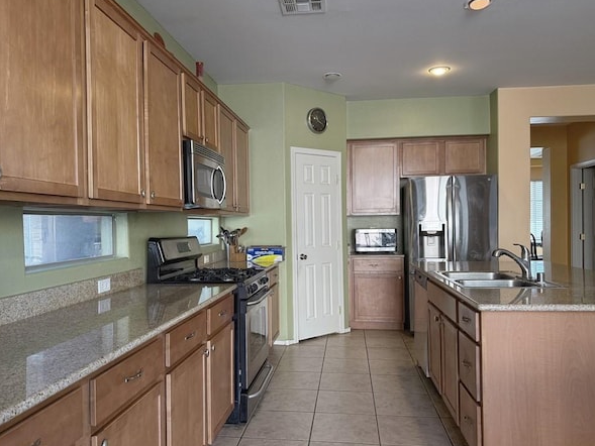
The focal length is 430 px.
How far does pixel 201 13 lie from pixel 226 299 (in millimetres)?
1914

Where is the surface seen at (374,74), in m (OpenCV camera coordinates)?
(0.73, -1.43, 4.12)

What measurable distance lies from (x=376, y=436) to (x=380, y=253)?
2.82 m

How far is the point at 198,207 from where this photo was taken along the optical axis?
8.76 ft

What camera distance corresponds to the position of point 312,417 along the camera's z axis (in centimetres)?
271

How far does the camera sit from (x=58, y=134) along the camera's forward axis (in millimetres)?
1430

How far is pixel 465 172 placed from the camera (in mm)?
5018

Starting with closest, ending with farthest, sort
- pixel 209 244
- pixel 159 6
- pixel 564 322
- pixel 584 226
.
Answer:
pixel 564 322, pixel 159 6, pixel 209 244, pixel 584 226

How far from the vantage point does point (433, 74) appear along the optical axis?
4147mm

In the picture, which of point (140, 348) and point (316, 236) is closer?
point (140, 348)

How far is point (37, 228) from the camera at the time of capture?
1.88 meters

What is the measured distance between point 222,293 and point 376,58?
99.8 inches

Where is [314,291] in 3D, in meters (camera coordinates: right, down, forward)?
(0.18, 0.73, 4.57)

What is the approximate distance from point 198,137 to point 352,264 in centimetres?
272

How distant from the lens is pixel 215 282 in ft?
8.61

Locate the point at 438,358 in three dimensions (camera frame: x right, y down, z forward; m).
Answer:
(0.91, 0.87, 2.75)

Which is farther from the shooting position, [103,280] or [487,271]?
[487,271]

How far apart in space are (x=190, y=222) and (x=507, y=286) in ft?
8.25

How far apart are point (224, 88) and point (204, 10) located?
159 centimetres

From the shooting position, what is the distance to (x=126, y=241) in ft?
8.36

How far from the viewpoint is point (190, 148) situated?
2.56 m

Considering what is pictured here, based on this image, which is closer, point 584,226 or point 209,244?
point 209,244

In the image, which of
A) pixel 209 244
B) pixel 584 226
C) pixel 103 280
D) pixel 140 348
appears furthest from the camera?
pixel 584 226
